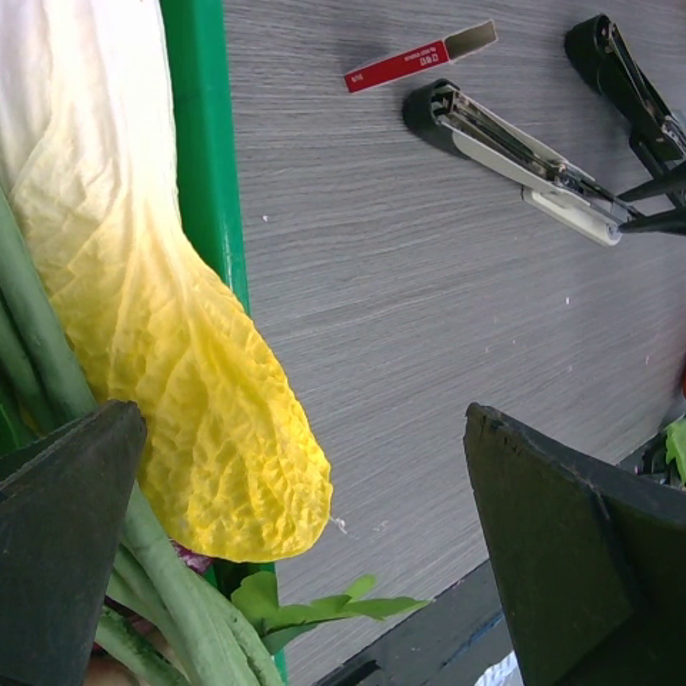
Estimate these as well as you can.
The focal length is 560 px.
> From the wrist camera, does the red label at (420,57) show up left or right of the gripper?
right
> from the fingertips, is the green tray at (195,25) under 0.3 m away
yes
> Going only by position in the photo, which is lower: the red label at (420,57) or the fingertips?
the fingertips
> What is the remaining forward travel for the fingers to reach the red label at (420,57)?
0.187 m
